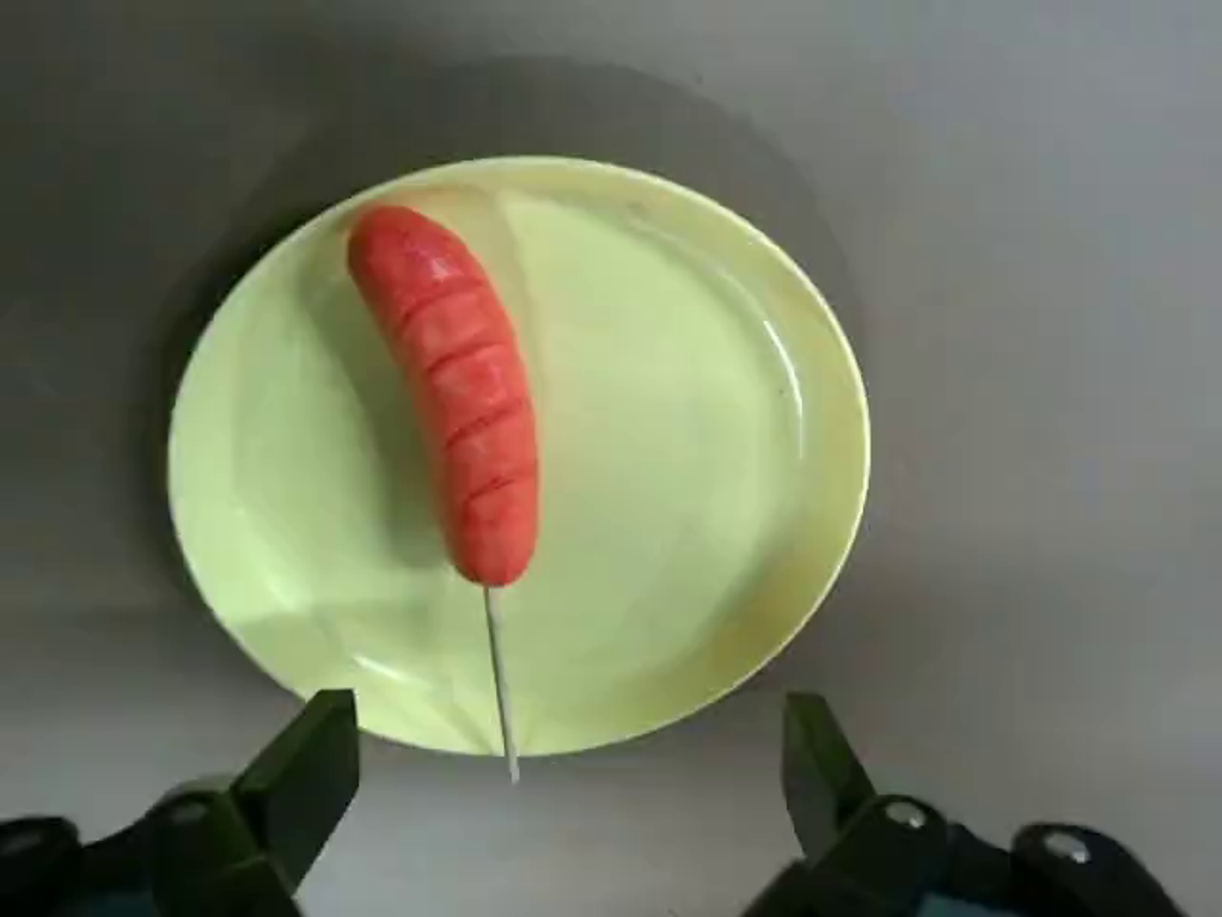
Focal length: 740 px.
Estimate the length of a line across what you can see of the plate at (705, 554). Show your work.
True size ~ 18.6 cm
Edges: (168, 456), (867, 456)
Size in the image = 867 - 168 = 699 px
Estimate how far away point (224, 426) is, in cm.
19.5
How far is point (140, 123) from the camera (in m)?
0.162
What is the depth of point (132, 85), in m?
0.158
